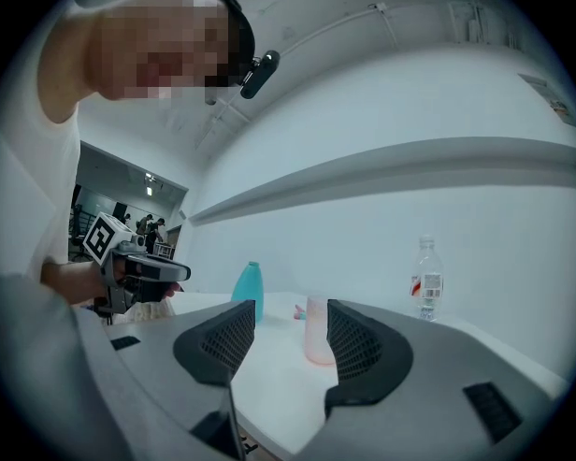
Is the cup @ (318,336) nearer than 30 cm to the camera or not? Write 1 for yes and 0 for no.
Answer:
1
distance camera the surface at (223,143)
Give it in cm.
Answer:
275.2 cm
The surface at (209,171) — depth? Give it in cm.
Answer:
271.5 cm
